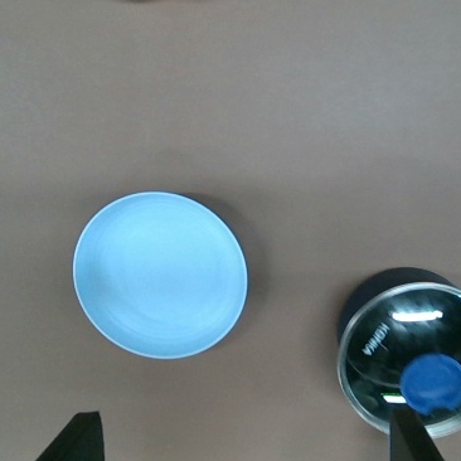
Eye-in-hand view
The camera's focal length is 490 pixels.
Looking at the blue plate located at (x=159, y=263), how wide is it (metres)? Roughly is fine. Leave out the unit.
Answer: 0.20
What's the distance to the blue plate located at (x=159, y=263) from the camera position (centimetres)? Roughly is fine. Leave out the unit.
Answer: 58
